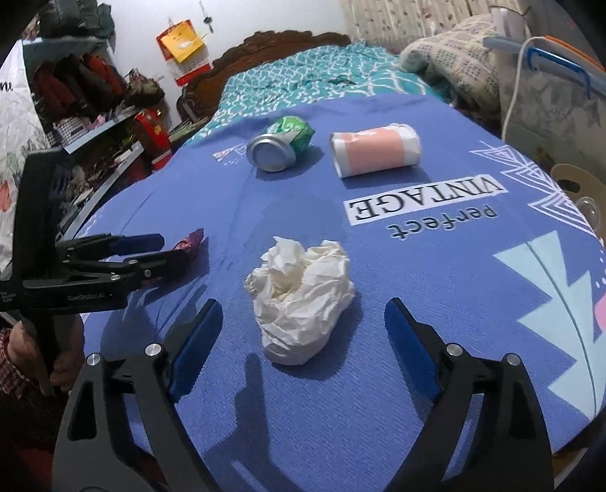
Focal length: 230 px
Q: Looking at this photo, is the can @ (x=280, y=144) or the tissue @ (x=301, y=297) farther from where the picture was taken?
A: can
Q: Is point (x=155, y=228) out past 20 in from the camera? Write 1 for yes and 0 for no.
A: 0
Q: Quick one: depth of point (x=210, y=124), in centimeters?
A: 83.4
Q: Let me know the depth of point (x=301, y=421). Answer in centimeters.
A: 9.5
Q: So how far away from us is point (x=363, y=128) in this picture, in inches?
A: 13.8
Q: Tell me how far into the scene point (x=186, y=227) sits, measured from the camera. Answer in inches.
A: 10.3
